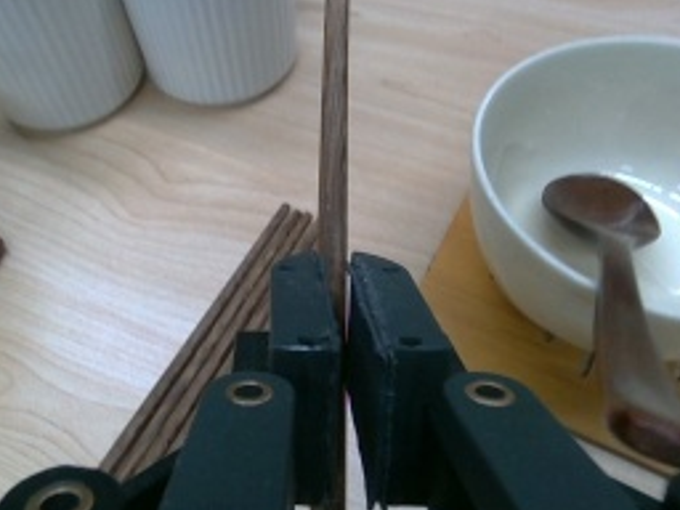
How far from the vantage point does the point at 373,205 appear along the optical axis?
269 millimetres

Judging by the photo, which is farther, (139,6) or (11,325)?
(139,6)

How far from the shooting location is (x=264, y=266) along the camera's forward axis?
24.6 centimetres

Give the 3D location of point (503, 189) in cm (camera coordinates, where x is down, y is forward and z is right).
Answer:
(-2.6, 23.5, 6.3)

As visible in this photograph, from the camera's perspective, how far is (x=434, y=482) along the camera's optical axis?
0.08m

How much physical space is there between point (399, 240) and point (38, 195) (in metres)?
0.18

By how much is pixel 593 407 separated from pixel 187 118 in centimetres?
23.3

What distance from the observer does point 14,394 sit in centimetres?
21.6

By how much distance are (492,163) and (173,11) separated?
0.516 ft

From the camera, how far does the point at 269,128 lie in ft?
0.98

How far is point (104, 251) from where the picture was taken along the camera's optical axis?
25.5 centimetres

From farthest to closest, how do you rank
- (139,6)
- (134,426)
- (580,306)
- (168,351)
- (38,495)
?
1. (139,6)
2. (168,351)
3. (134,426)
4. (580,306)
5. (38,495)

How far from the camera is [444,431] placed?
0.235 ft

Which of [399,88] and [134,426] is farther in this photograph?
[399,88]

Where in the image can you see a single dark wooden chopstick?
[333,104]

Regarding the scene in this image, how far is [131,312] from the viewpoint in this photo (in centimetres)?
23.7

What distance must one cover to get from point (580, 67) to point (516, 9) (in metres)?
0.15

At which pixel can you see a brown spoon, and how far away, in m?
(614, 290), 0.153 m

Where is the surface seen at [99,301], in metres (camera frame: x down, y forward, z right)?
(0.020, 0.240, -0.104)
